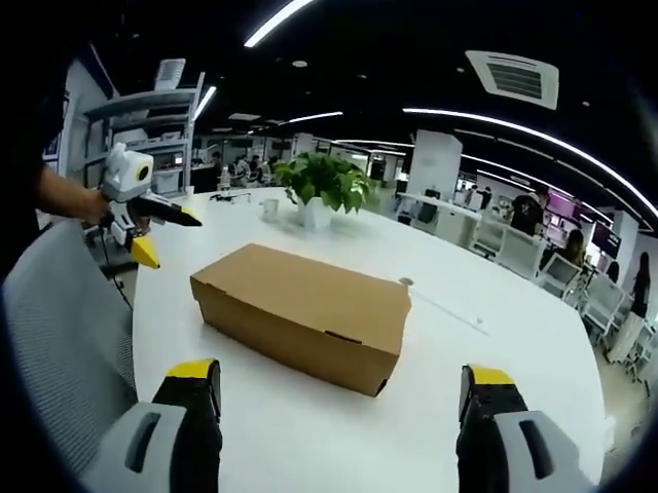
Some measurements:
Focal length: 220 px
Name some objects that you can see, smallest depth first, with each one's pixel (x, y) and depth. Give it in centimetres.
- brown cardboard box: [343, 328], 22.4 cm
- green potted plant: [319, 185], 71.1 cm
- white cup: [270, 206], 84.7 cm
- white office chair: [487, 239], 237.9 cm
- white cabinet: [452, 226], 283.3 cm

